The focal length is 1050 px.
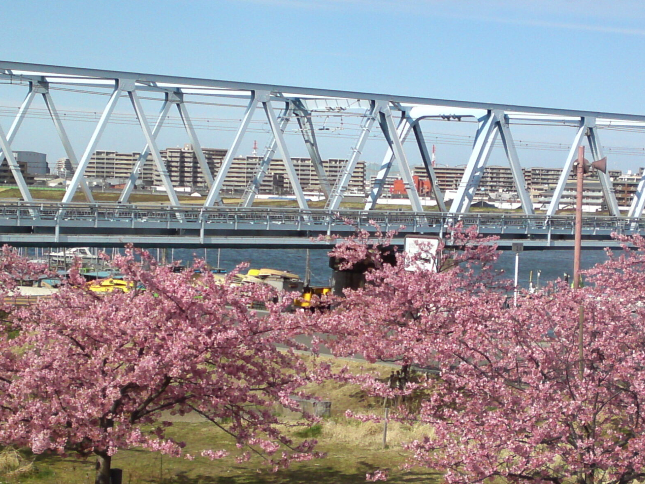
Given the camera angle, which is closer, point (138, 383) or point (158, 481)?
point (138, 383)

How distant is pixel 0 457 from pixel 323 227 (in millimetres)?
24601

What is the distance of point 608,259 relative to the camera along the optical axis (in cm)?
2740

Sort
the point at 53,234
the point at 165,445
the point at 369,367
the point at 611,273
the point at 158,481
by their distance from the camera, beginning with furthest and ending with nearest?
the point at 53,234 → the point at 369,367 → the point at 611,273 → the point at 158,481 → the point at 165,445

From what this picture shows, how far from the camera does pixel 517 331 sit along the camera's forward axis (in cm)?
1338

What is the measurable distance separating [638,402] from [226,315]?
773 centimetres

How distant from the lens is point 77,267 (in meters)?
18.3

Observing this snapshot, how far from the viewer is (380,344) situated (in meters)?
27.2

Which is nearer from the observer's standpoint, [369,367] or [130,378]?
[130,378]

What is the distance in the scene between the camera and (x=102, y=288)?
36.3m

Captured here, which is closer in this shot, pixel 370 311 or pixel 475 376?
pixel 475 376

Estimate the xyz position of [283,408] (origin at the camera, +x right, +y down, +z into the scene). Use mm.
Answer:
(-977, 4161, 26183)

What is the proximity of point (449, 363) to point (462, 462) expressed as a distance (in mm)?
2351

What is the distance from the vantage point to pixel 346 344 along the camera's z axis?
91.6 feet

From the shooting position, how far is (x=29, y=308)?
18.2 meters

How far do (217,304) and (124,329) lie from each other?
61.8 inches

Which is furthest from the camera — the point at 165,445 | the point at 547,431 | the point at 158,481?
the point at 158,481

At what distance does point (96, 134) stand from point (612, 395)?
28.4 metres

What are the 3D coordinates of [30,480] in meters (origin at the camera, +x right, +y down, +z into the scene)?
(-5.59, 4.58, 20.26)

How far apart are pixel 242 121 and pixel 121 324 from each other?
24376 millimetres

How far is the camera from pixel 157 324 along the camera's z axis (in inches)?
664

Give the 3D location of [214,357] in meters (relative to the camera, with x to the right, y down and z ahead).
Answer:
(-1.78, 1.92, 17.45)

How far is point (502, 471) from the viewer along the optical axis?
1302 centimetres
